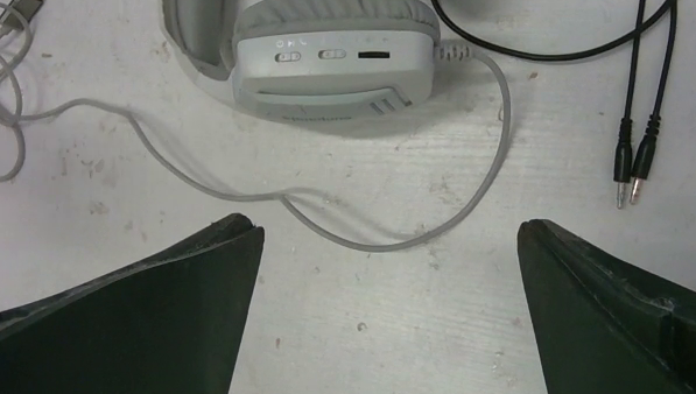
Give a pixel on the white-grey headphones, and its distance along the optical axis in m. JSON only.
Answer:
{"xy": [334, 50], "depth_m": 0.232}

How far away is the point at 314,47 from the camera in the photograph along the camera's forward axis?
9.21 inches

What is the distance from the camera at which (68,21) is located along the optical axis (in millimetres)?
428

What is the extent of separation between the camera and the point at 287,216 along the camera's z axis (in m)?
0.346

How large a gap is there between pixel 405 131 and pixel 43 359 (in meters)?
0.262

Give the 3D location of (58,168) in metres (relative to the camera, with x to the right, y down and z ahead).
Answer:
(-0.235, -0.024, 0.436)

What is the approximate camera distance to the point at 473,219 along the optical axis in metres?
0.293

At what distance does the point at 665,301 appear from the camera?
0.258 ft

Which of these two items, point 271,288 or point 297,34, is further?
point 271,288

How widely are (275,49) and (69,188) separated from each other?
278 millimetres

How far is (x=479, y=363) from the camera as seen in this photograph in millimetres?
294

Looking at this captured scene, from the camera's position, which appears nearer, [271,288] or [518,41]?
[518,41]

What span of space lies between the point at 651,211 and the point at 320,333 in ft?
0.697

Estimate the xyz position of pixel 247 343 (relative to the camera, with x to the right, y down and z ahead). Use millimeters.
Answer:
(-68, 100, 361)

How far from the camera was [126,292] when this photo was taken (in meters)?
0.092

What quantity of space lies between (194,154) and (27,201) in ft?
0.585

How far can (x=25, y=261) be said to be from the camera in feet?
1.490

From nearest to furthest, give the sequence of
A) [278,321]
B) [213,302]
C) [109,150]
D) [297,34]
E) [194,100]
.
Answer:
[213,302] → [297,34] → [278,321] → [194,100] → [109,150]
